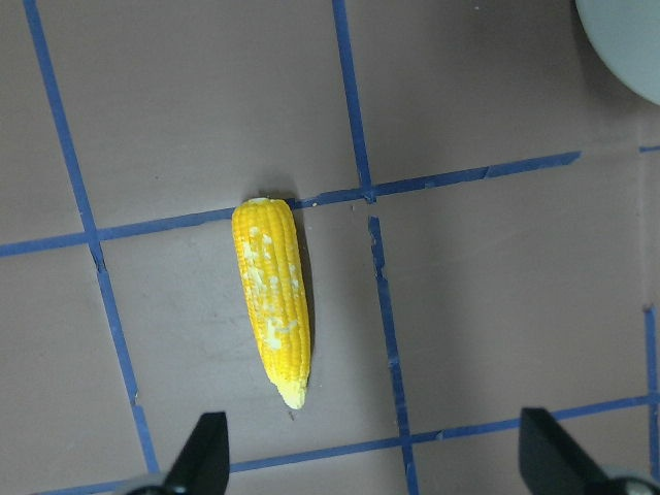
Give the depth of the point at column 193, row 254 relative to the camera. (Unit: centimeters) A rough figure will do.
42
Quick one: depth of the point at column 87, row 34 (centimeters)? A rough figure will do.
38
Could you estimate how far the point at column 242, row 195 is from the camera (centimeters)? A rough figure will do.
41
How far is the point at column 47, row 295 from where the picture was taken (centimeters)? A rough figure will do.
42
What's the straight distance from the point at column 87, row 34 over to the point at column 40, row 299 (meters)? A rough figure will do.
0.23
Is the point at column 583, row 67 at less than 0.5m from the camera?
yes
